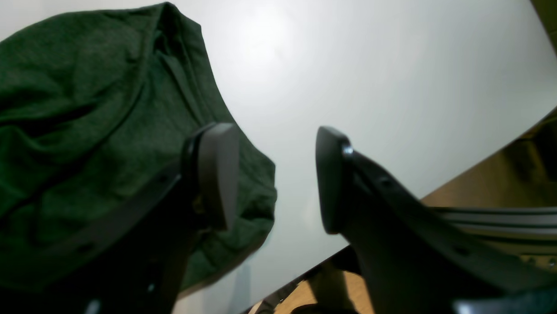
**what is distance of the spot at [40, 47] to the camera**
177 millimetres from the camera.

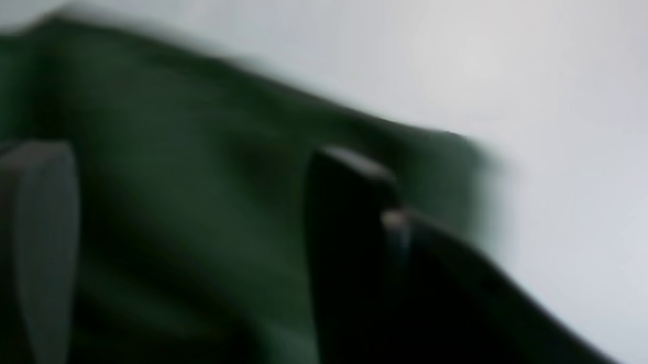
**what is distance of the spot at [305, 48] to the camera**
237 millimetres from the camera.

